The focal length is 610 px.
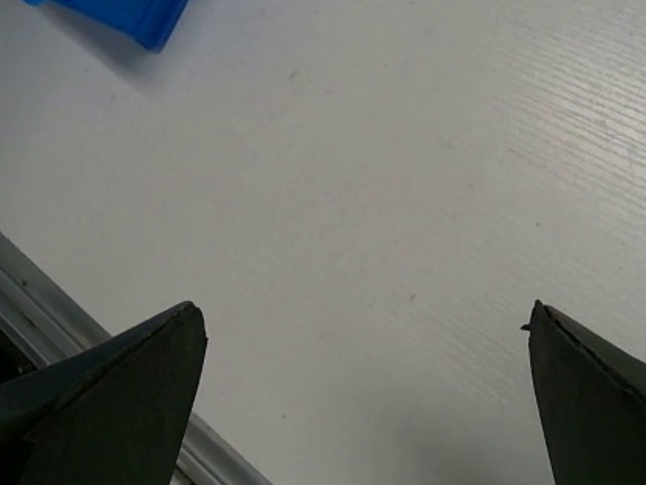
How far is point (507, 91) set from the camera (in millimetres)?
285

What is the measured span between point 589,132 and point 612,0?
61 mm

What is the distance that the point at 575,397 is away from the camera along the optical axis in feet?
0.353

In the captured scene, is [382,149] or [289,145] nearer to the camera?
[382,149]

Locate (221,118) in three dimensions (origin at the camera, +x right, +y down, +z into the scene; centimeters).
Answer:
(-6.0, -7.5, 37.5)

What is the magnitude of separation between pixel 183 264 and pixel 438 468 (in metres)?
0.195

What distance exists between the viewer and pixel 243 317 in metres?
0.357

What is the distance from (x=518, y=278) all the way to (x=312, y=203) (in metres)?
0.121

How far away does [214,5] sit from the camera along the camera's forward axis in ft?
1.259

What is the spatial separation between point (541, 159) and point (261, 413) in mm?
205

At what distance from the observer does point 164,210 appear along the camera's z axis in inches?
15.52

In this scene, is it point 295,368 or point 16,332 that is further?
point 16,332

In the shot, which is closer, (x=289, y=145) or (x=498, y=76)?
(x=498, y=76)

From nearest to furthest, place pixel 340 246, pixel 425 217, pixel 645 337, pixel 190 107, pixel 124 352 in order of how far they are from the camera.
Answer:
1. pixel 124 352
2. pixel 645 337
3. pixel 425 217
4. pixel 340 246
5. pixel 190 107

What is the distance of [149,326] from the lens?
5.04 inches

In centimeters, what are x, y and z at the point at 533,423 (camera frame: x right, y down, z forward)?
(9.7, 8.4, 26.9)

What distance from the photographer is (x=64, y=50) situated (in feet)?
1.489

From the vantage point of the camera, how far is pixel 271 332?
34.7 centimetres

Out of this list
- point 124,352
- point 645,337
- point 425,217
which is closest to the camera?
point 124,352

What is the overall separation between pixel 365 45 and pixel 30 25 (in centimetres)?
28.6

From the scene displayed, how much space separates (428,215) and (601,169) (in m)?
0.085

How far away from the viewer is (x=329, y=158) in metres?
0.334

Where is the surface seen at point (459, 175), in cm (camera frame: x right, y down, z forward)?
(6.8, -3.3, 29.5)
